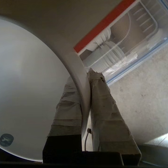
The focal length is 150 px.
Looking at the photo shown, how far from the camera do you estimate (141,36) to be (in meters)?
0.368

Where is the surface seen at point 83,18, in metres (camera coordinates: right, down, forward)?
(-0.001, -0.078, 0.180)

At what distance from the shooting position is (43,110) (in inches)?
5.36

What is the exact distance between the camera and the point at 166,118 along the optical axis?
26.36 inches

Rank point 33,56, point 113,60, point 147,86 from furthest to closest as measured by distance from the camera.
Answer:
point 147,86
point 113,60
point 33,56

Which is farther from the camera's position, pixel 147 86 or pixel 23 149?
pixel 147 86

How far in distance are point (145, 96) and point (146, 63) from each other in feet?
0.465

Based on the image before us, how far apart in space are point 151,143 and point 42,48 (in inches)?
30.18

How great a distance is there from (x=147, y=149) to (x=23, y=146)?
2.213ft

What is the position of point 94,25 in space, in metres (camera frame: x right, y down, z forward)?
(0.012, -0.067, 0.176)

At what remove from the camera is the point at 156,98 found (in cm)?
66.1

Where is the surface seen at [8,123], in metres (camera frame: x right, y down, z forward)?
(-0.068, 0.036, 0.130)

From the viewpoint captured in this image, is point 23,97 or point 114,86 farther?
point 114,86

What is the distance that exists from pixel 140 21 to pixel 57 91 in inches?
12.60

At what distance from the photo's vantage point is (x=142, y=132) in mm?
727

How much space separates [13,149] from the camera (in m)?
0.124

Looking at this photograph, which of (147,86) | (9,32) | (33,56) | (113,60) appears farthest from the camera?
(147,86)

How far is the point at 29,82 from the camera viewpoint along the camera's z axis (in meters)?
0.131

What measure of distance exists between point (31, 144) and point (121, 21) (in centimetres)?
36.1

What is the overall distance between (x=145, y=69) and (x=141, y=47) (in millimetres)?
310

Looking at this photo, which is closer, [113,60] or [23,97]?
[23,97]

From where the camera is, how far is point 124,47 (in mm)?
386

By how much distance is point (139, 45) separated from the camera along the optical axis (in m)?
0.368
